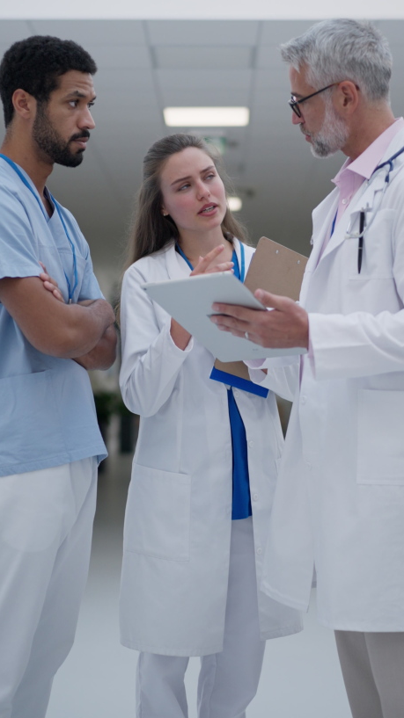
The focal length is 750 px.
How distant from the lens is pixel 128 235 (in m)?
2.09

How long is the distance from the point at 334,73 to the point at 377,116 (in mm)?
117

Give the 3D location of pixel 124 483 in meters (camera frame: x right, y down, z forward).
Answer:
(-0.93, 1.50, 9.02)

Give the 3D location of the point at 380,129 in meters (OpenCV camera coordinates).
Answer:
(0.35, -0.44, 1.45)

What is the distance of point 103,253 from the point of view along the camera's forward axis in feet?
34.3

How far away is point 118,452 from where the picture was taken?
43.2ft

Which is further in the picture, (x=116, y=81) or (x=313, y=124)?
(x=116, y=81)

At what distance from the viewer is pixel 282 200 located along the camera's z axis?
25.4ft

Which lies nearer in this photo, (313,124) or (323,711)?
(313,124)

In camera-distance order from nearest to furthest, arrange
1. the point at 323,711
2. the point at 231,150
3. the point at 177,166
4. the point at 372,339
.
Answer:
the point at 372,339
the point at 177,166
the point at 323,711
the point at 231,150

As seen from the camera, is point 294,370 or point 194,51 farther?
point 194,51

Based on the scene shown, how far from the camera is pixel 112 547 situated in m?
5.24

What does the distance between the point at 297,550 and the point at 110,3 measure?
3246 mm

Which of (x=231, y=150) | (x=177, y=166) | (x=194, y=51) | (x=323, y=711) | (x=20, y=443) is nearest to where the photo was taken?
(x=20, y=443)

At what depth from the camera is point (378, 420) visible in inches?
50.7

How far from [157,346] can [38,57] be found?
2.22ft

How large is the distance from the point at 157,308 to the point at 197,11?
102 inches

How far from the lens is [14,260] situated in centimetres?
144

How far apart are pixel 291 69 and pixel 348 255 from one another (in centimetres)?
43

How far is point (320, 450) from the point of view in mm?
1397

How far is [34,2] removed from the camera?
3786 millimetres

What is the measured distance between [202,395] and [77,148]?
62 centimetres

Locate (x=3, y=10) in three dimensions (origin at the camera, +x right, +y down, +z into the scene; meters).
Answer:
(-1.01, -1.77, 3.78)
